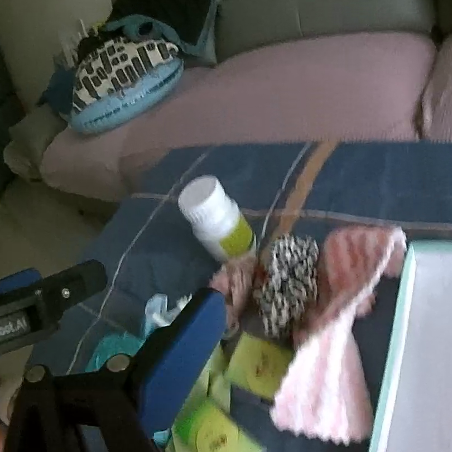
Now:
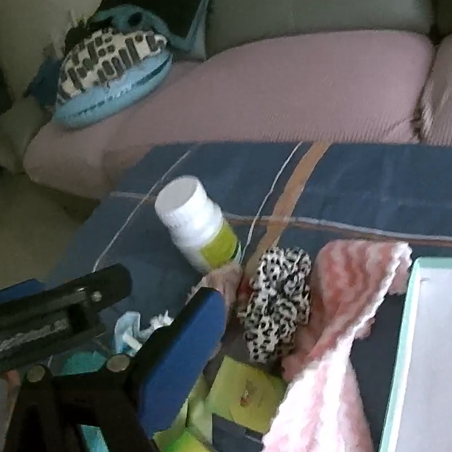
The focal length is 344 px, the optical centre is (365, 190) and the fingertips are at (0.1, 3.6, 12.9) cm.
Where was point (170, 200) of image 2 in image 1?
[191, 198]
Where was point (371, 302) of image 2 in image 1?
[369, 282]
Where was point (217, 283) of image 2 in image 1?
[236, 271]
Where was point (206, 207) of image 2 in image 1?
[224, 203]
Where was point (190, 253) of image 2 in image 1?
[210, 244]
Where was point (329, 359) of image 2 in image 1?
[332, 329]
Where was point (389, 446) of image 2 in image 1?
[385, 411]
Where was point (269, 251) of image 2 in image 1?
[281, 238]
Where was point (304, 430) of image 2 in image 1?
[310, 391]
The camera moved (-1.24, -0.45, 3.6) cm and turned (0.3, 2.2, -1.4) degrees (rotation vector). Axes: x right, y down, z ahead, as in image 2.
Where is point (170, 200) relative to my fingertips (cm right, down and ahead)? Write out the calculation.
Same point in image 1: (191, 198)
Lens distortion: too large to triangulate
Estimated depth: about 27.5 cm
Right of the camera: about -17.6 cm
Down from the camera: about 0.9 cm
Offset = (right, down, depth) - fingertips = (-17.6, 0.9, 27.5) - (0.1, 3.6, 12.9) = (-17.7, -2.7, 14.6) cm
Would closing now pinch that exact spot? no
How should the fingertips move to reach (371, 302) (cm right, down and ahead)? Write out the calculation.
Same point in image 1: (369, 282)
Lens distortion: too large to triangulate
Estimated depth: about 21.7 cm
Right of the camera: about 0.4 cm
Down from the camera: about 7.4 cm
Offset = (right, down, depth) - fingertips = (0.4, 7.4, 21.7) - (0.1, 3.6, 12.9) = (0.3, 3.8, 8.8) cm
Would closing now pinch that exact spot? no
